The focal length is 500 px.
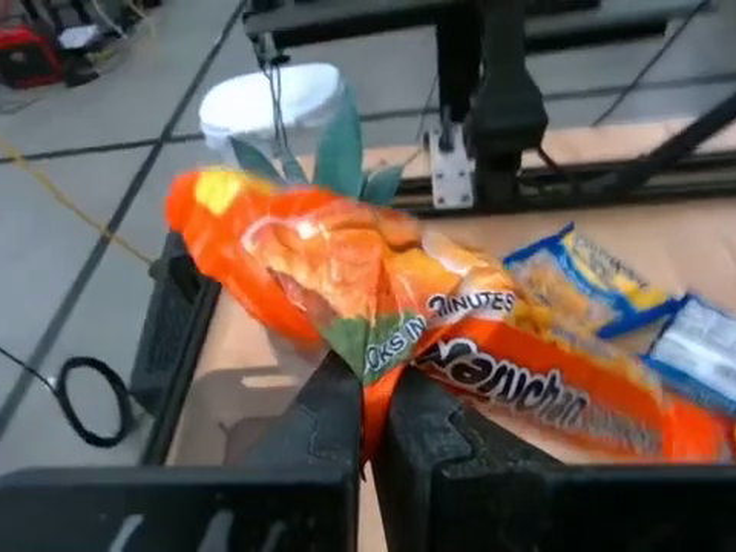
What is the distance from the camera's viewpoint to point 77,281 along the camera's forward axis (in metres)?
1.98

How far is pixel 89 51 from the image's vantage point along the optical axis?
3609 millimetres

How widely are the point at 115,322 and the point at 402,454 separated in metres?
1.97

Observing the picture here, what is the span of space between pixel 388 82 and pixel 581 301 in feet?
8.00

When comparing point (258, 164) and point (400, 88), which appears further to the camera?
point (400, 88)

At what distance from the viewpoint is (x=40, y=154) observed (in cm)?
280.3

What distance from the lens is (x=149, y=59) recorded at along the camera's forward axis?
3539 mm

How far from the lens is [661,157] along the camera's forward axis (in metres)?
0.60

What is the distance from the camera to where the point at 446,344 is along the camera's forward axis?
102 millimetres

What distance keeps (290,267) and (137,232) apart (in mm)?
2307

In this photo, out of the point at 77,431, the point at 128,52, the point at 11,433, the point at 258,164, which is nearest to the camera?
the point at 258,164

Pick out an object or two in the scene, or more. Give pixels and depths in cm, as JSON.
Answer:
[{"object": "potted plant", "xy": [341, 154], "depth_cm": 49.0}, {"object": "orange packet", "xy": [362, 365], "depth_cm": 8.8}]

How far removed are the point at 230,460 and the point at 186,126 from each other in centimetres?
267.6

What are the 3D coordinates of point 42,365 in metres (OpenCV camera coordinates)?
(-1.186, 0.326, 1.692)

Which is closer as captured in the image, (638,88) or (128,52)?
(638,88)

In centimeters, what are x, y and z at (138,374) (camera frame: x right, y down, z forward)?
(-44.1, 19.0, 91.2)

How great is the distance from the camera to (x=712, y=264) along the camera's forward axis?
57.0cm

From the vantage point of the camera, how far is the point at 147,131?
279.0 centimetres
